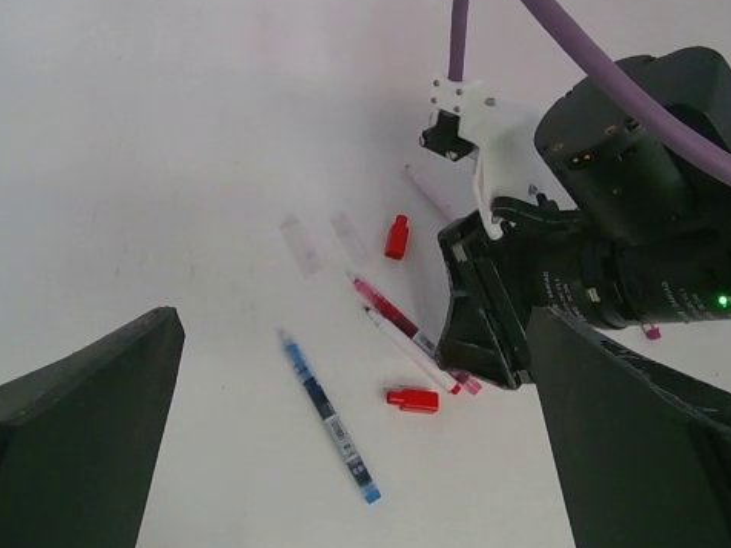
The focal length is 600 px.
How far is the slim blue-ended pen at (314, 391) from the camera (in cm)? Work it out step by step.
Real size: about 12.4 cm
Edges: (281, 330), (375, 501)
Apparent size = sqrt((375 - 281)^2 + (501 - 330)^2) = 195 px
Distance from the camera = focal length * real size / apparent size = 600 * 12.4 / 195 = 38.2 cm
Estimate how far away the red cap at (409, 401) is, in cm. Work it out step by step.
Real size: about 3.4 cm
Edges: (387, 401), (438, 401)
Apparent size = 438 - 387 = 51 px
Distance from the camera = focal length * real size / apparent size = 600 * 3.4 / 51 = 40.0 cm
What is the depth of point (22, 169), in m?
0.414
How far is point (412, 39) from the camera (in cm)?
56.2
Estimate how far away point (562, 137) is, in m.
0.232
